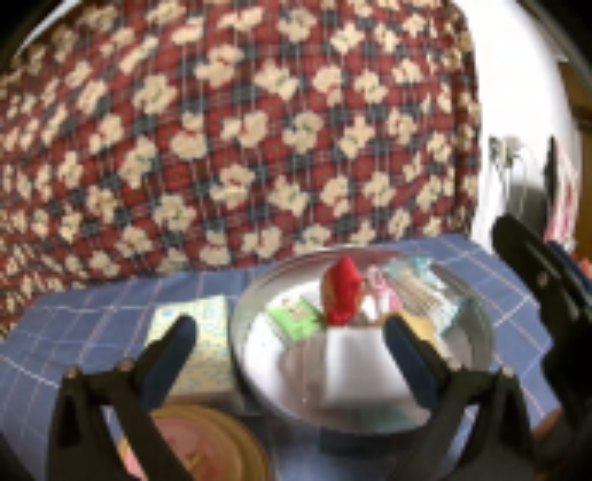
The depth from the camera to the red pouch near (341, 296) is 8.2 inches.
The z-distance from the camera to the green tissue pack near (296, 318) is 9.5 inches.
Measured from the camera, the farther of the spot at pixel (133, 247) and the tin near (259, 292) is the spot at pixel (133, 247).
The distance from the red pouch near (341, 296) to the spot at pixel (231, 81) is 13.4 inches.
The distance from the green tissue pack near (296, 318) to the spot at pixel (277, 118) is 11.8 inches.
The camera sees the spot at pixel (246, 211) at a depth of 14.9 inches.
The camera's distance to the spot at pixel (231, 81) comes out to 10.5 inches.
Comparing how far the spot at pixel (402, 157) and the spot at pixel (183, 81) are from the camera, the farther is the spot at pixel (402, 157).
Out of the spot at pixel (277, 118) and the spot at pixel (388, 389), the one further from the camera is the spot at pixel (277, 118).
